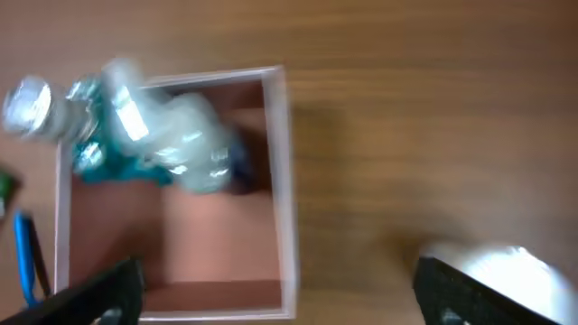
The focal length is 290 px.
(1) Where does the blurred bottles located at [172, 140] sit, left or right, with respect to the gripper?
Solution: Pretty sure it's left.
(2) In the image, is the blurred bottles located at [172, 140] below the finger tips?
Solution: No.
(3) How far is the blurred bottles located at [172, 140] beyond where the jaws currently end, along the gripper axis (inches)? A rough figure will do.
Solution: I'd say 4 inches.
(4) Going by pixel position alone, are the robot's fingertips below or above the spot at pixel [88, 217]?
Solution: The robot's fingertips appear below the spot at pixel [88, 217] in the picture.
